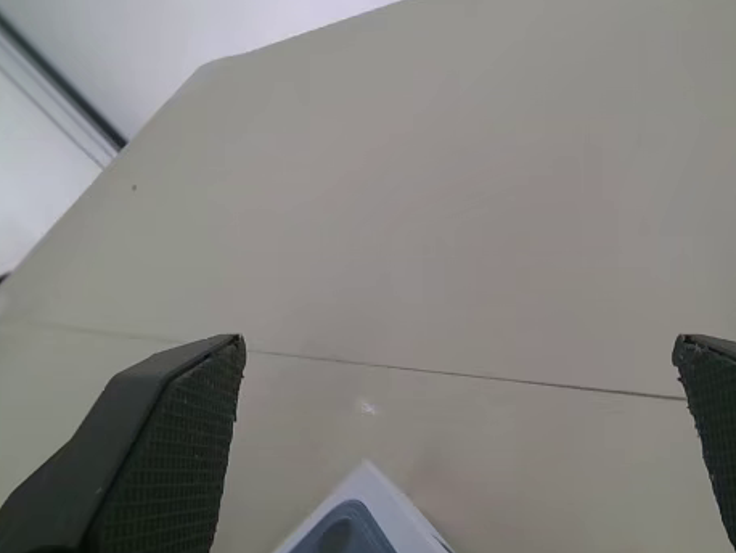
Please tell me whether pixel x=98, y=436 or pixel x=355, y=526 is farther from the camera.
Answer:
pixel x=355, y=526
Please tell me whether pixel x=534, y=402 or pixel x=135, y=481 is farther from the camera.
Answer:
pixel x=534, y=402
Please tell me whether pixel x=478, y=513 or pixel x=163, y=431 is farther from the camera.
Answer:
pixel x=478, y=513
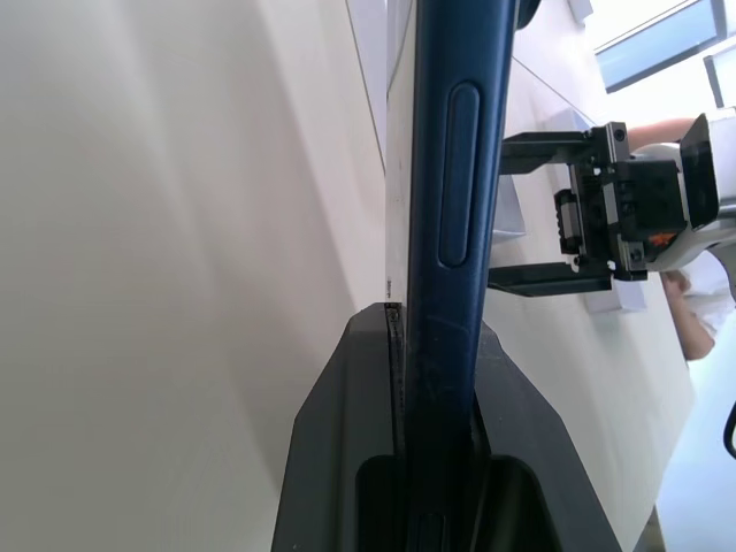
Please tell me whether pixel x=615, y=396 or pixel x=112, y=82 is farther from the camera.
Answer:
pixel x=615, y=396
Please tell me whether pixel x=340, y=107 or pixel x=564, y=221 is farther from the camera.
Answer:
pixel x=564, y=221
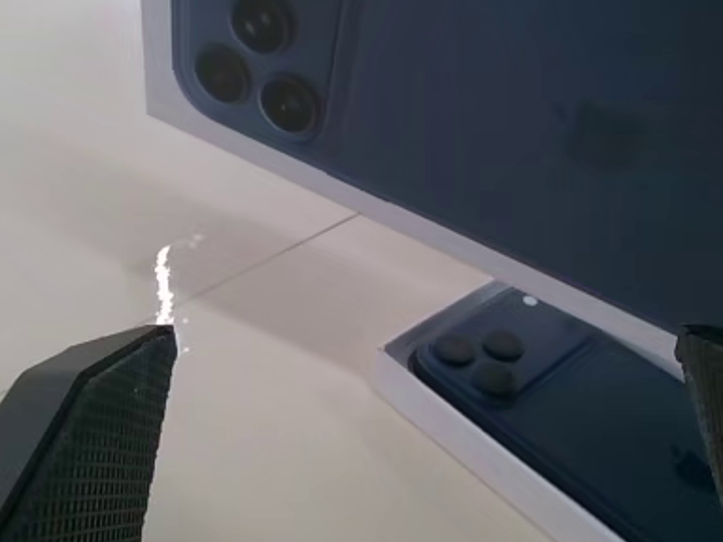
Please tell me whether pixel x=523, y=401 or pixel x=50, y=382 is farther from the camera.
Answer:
pixel x=523, y=401
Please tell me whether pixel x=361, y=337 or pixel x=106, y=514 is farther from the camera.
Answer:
pixel x=361, y=337
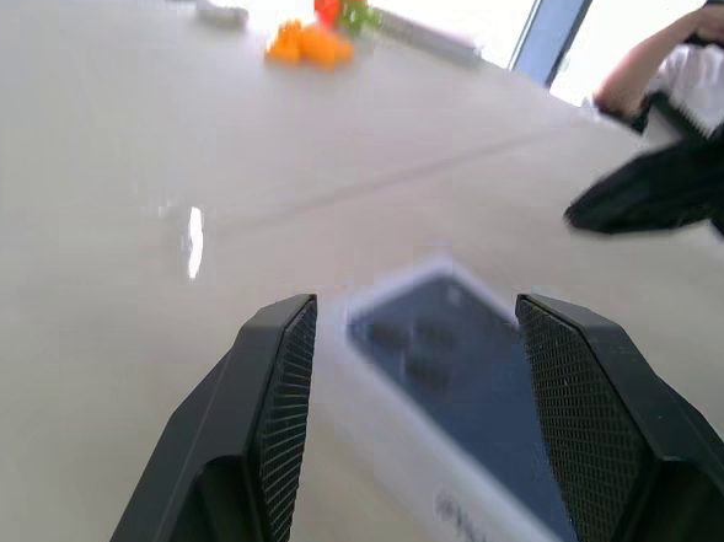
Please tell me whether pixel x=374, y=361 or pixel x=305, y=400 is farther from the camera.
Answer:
pixel x=374, y=361
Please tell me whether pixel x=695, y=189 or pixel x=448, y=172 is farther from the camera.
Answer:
pixel x=448, y=172
